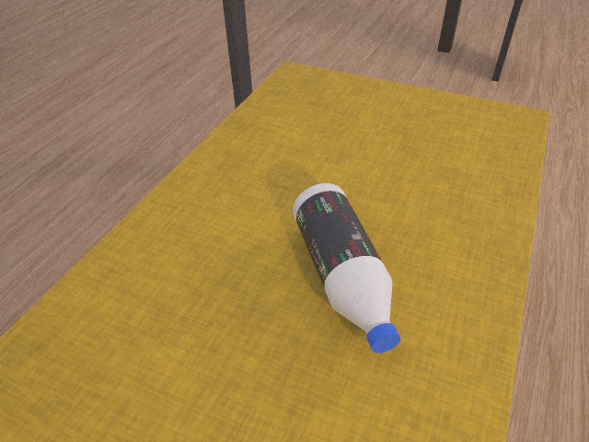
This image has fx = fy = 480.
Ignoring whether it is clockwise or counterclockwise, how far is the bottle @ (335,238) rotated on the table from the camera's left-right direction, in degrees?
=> 74°
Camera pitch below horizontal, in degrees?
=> 44°
